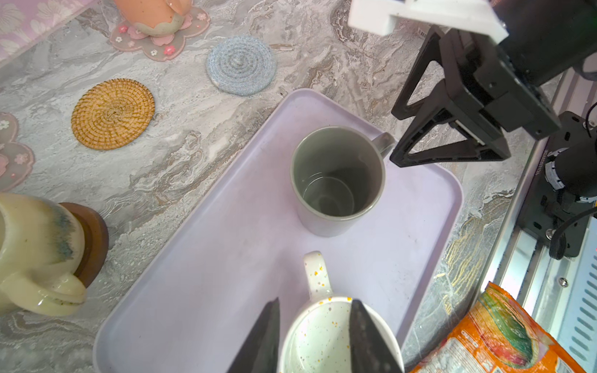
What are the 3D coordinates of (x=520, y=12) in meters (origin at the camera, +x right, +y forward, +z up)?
(0.126, 0.125, 0.092)

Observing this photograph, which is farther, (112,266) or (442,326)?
(112,266)

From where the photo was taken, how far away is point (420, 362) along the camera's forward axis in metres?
0.255

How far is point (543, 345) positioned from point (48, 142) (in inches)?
24.49

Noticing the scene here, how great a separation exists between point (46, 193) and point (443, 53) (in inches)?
18.02

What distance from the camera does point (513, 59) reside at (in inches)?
5.18

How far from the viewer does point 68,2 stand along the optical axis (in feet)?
1.411

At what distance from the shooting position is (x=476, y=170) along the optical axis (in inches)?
12.61

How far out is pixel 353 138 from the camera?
22.3cm

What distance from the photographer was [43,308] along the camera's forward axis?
0.217 m

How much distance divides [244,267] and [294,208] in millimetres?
85

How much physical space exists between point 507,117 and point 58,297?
35.5cm

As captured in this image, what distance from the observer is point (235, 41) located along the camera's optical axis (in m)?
0.389

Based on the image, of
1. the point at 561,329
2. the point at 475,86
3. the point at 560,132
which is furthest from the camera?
the point at 560,132

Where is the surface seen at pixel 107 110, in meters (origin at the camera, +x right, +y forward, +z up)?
(-0.266, 0.358, 0.101)

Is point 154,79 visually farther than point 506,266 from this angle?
Yes

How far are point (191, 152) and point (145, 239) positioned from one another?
11.4 centimetres

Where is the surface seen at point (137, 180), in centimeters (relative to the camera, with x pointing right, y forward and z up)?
(-20.6, 33.1, 0.8)

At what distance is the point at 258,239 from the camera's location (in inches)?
11.85

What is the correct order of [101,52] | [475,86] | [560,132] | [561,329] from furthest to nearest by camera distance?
1. [101,52]
2. [560,132]
3. [561,329]
4. [475,86]

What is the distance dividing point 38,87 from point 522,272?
69.5 cm

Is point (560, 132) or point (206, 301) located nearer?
point (206, 301)

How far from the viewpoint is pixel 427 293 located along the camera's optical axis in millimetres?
279
